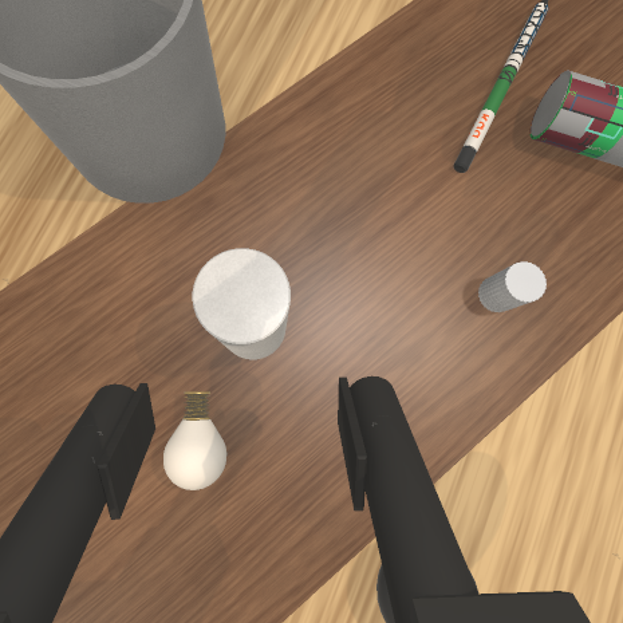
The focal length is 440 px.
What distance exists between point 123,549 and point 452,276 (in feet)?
0.657

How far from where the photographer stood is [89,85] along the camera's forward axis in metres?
0.136

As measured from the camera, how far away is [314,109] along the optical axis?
9.34 inches

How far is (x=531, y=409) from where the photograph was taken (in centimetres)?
21.9

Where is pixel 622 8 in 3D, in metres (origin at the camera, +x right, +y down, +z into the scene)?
(0.179, -0.175, 0.263)

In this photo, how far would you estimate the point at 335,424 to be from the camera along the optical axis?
0.688ft

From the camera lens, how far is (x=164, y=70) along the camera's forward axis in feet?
0.481

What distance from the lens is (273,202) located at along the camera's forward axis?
22.6 cm

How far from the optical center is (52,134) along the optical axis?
0.553 feet

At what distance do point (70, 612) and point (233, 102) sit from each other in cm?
25.5

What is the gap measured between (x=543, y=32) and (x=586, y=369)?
0.621 feet

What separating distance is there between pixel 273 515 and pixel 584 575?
14.4cm

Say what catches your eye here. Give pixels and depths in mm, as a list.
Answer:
- cap [512, 287]: 200 mm
- battery [603, 122]: 216 mm
- bulb [194, 446]: 178 mm
- cylinder [243, 302]: 141 mm
- mug [91, 31]: 203 mm
- pen [501, 87]: 239 mm

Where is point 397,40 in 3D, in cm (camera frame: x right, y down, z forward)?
(4.7, -15.1, 24.9)

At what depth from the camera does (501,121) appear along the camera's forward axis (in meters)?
0.245
